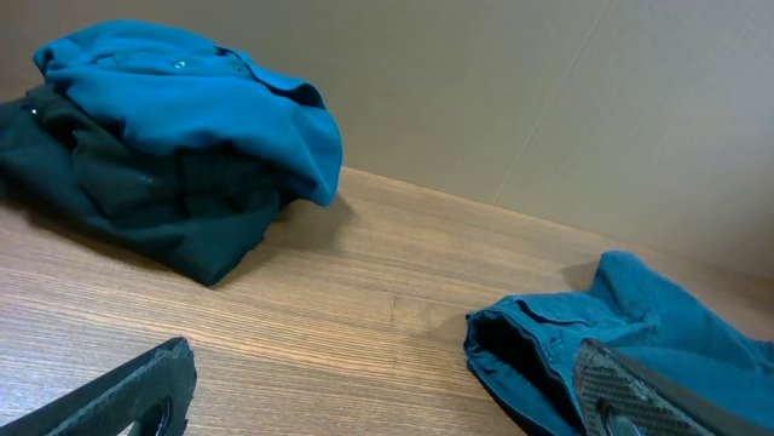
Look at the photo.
Prompt: If you push the cloth at pixel [530, 365] toward the centre of the photo, on which side of it are you, right or left?
Response: right

Prompt: Would nudging the camera rightward bring the cloth at pixel [530, 365] closer to the middle of the view?
Response: yes

